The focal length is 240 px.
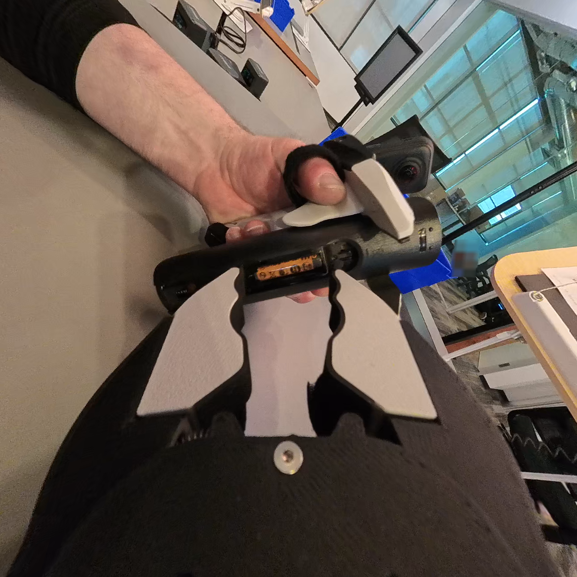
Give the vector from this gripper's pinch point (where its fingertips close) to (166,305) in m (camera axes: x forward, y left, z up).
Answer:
(0.005, 0.075, -0.019)

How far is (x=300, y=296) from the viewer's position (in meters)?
0.185

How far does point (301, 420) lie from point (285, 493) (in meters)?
0.180

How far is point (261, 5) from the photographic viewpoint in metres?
0.931

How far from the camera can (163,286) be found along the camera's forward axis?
0.466ft

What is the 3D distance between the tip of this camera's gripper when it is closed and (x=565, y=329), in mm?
302

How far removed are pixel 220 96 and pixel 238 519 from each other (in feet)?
1.692

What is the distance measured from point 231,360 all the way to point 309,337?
0.646 feet

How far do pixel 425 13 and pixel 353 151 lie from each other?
18.785 feet

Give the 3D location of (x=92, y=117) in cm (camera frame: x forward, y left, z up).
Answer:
(18.8, 15.2, 13.3)

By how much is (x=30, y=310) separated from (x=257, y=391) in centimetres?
14.8

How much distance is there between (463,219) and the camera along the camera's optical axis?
16.323 ft

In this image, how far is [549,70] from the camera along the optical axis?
3659mm

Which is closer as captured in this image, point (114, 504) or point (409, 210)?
point (114, 504)

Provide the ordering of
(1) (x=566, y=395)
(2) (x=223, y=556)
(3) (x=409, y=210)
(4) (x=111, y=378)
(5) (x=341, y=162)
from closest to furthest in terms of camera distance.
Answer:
(2) (x=223, y=556), (4) (x=111, y=378), (3) (x=409, y=210), (5) (x=341, y=162), (1) (x=566, y=395)

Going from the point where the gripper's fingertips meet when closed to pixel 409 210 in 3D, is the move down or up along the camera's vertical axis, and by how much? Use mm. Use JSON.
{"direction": "up", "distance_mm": 27}

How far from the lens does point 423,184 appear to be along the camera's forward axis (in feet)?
0.721

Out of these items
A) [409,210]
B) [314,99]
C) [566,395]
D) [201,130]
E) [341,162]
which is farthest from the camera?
[314,99]

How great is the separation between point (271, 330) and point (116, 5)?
27.0 cm

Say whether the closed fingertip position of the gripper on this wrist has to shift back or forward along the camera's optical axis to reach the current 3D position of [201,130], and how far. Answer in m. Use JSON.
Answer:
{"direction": "forward", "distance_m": 0.035}

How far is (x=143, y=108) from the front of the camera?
174mm

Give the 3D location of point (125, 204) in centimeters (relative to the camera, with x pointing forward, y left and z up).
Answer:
(19.5, 13.2, 6.7)

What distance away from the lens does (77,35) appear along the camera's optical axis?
15.8 cm

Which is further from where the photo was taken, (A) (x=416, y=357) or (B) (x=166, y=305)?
(B) (x=166, y=305)

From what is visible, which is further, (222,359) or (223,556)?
(222,359)

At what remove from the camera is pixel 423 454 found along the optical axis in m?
0.054

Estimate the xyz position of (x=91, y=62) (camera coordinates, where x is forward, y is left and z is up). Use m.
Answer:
(0.164, 0.133, 0.153)
